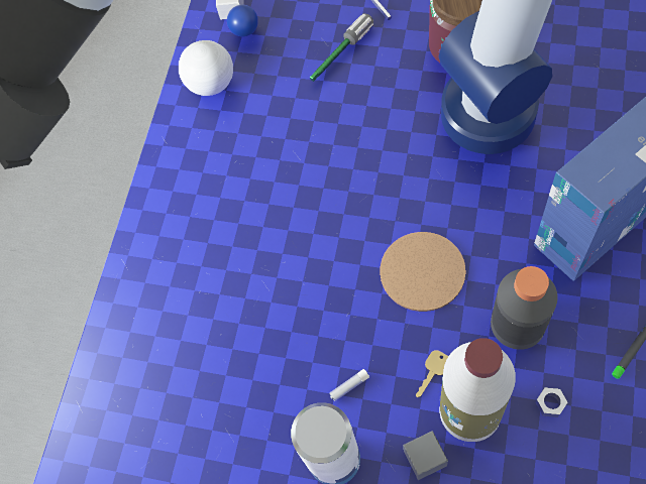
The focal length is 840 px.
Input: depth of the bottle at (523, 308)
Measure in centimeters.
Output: 79.4
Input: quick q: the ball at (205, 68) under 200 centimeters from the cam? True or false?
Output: True
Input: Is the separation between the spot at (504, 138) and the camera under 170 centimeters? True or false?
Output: True
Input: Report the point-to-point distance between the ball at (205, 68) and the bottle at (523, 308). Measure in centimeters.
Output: 47.0
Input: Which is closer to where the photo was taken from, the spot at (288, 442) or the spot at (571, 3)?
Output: spot at (288, 442)
